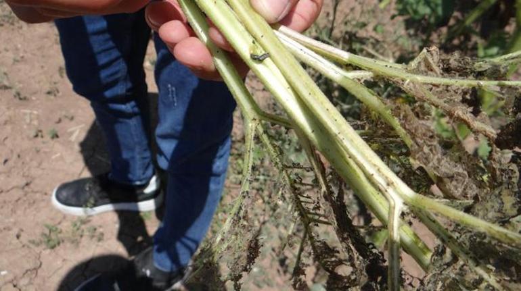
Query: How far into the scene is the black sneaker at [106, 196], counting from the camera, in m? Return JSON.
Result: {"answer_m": 2.017}
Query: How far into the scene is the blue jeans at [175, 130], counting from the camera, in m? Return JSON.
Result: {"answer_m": 1.550}
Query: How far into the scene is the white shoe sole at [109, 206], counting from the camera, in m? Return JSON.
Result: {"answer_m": 2.031}
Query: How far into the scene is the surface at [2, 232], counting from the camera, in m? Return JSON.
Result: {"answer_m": 1.932}
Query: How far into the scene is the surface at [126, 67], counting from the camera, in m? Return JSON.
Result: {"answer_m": 1.659}
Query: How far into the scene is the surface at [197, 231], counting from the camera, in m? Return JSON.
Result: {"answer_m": 1.786}
